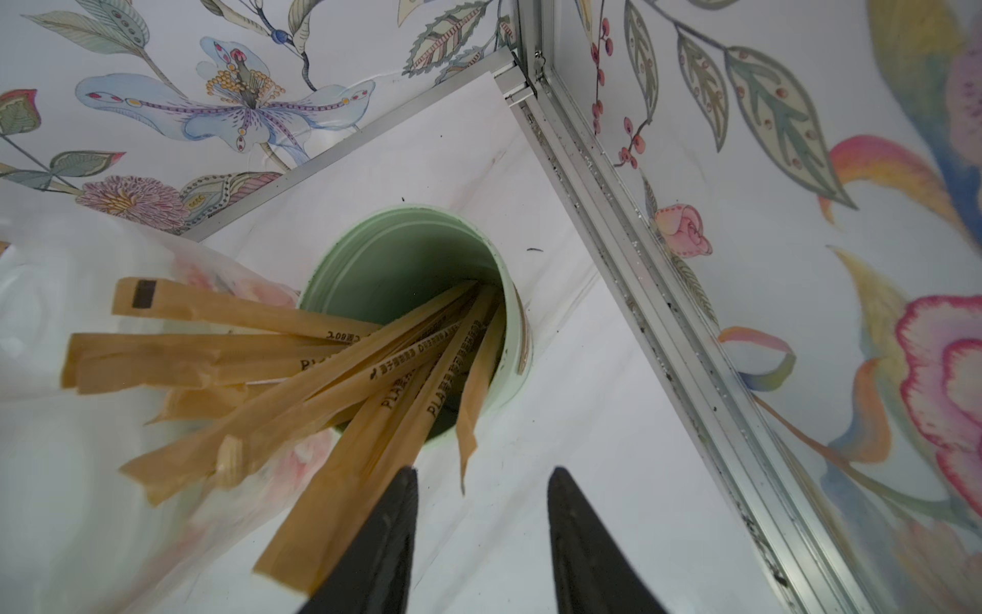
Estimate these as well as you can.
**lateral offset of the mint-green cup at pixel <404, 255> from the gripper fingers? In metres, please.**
Left: 0.047 metres

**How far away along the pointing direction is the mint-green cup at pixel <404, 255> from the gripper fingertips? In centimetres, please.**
13.2 centimetres

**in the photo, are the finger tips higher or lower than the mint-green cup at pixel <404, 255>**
Lower

